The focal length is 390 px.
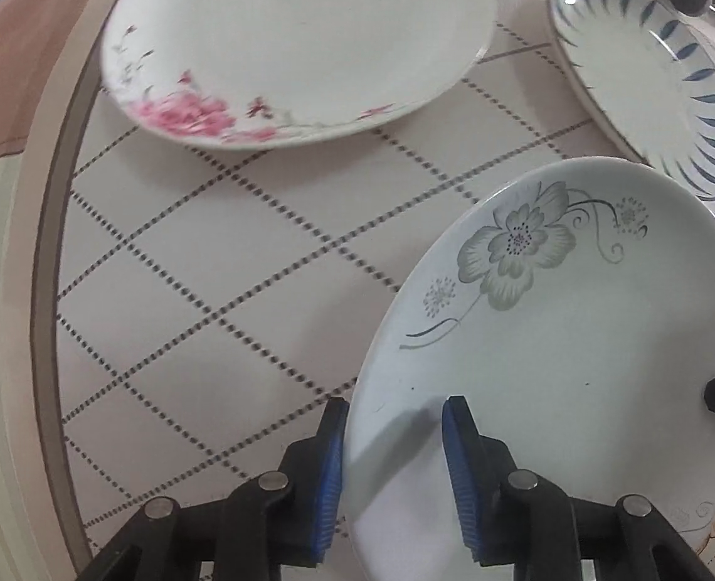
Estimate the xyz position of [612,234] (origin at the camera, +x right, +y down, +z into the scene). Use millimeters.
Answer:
(95, -22, 120)

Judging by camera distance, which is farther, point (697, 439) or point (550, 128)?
point (550, 128)

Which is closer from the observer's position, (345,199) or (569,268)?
(569,268)

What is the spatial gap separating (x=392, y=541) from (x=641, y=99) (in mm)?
289

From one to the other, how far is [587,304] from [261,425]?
0.478 ft

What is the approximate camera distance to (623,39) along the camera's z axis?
186 mm

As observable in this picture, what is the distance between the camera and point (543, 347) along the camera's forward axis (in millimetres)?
124

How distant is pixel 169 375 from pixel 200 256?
0.056 meters

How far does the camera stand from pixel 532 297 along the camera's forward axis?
12.2cm

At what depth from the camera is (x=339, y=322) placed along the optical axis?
0.166 metres

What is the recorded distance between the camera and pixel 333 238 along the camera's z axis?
0.168 metres

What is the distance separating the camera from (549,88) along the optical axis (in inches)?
7.04

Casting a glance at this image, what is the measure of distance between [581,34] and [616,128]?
7.8 centimetres

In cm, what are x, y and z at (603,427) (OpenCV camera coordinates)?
(10.0, 5.6, 12.7)

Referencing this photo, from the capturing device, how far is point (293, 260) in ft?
0.547

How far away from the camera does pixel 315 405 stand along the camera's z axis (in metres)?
0.164

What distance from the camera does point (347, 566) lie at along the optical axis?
0.159 m

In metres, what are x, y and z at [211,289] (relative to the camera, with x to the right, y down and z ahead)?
(-0.066, -0.001, 0.164)

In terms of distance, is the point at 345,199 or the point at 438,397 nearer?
the point at 438,397

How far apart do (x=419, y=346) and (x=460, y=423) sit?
0.084ft

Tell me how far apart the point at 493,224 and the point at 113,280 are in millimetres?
170
